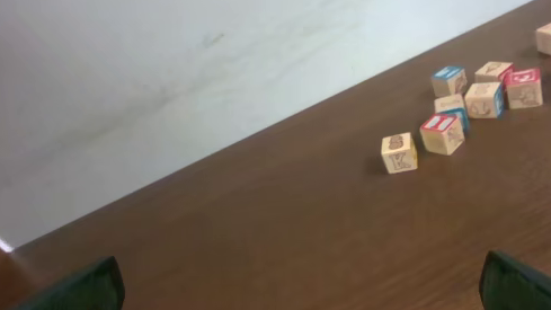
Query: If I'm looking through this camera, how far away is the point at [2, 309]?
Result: 54.3 centimetres
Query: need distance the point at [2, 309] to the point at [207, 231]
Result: 32.9 centimetres
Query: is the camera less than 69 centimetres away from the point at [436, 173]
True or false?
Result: True
